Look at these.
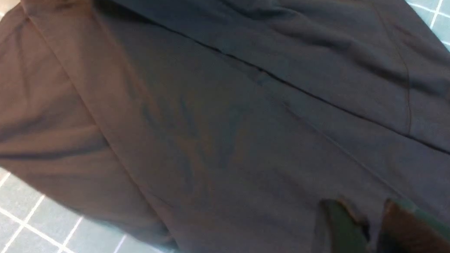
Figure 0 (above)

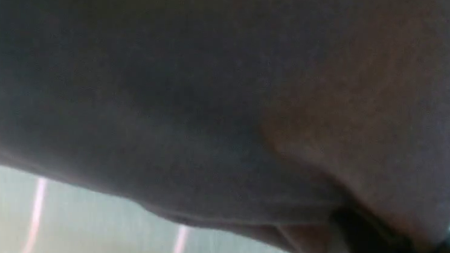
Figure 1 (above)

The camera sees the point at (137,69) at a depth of 14 centimeters.
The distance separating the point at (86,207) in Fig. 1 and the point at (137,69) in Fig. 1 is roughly 6 centimeters.
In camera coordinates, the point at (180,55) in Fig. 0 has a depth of 48 centimeters.
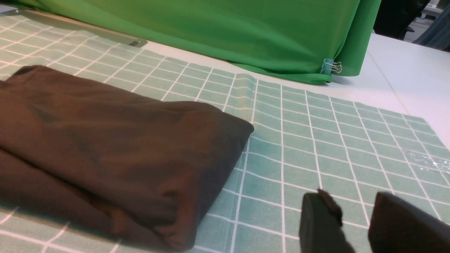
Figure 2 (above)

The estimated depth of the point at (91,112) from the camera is 39 centimeters.
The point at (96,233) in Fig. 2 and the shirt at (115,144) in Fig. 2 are 10 centimeters apart.
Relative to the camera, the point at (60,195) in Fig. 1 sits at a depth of 18 centimeters.
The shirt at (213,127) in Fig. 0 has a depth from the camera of 44 centimeters.
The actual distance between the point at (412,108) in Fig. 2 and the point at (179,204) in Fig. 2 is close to 57 centimeters.
